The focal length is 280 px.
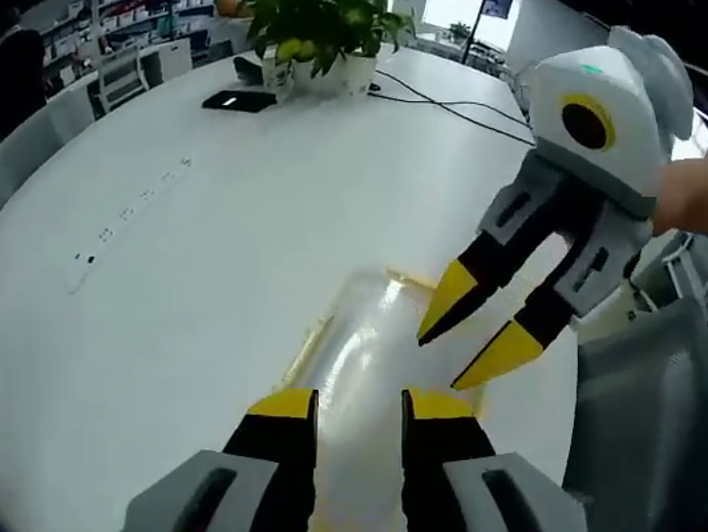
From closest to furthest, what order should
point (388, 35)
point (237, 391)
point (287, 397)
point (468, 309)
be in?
point (287, 397) < point (468, 309) < point (237, 391) < point (388, 35)

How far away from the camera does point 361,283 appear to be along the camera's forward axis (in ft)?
0.894

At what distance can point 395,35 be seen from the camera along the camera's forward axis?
450mm

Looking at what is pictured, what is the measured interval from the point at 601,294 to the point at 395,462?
18.2 cm

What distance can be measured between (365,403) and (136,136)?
0.646 meters

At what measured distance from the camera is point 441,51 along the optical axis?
2.402m

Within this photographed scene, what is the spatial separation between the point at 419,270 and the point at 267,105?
0.477 metres

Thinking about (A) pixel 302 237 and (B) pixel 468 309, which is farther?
(A) pixel 302 237

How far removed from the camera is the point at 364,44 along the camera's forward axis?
47.1 cm

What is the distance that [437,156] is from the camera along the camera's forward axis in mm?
449

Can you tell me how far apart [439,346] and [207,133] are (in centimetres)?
50.0

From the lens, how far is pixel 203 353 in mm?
209

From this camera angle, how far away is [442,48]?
7.771 feet

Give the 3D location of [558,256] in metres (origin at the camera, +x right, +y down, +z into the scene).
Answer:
(0.306, -0.013, 0.340)

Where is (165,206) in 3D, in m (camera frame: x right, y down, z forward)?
(-0.249, -0.076, 0.303)

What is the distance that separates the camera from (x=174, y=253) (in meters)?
0.264

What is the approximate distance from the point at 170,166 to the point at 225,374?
34.1 cm

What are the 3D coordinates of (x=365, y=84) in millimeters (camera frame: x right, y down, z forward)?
(24, -406, 536)

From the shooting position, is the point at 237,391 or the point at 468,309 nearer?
the point at 468,309

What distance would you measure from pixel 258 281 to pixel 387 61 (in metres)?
1.090

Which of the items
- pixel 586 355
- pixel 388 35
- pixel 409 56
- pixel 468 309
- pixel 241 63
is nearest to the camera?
pixel 468 309

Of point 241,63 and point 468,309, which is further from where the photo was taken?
point 241,63

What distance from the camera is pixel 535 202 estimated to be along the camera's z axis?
0.126m
